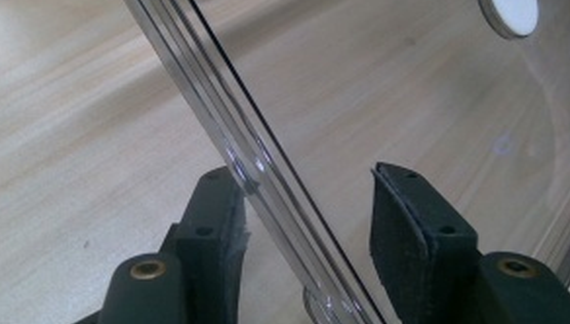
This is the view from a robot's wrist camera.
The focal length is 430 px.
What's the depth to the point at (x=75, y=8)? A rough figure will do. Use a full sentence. The point at (x=75, y=8) appears at a camera distance of 0.17 m.
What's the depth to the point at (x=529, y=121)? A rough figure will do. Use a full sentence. The point at (x=529, y=121) appears at a camera distance of 0.22 m.
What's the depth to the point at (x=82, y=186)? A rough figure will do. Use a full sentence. The point at (x=82, y=186) appears at a camera distance of 0.13 m.
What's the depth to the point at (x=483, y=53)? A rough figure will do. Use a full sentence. The point at (x=483, y=53) appears at a camera distance of 0.23 m.
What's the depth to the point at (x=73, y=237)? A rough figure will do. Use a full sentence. The point at (x=73, y=237) appears at a camera distance of 0.13 m.
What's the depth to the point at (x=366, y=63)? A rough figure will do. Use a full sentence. The point at (x=366, y=63) appears at a camera distance of 0.20 m.
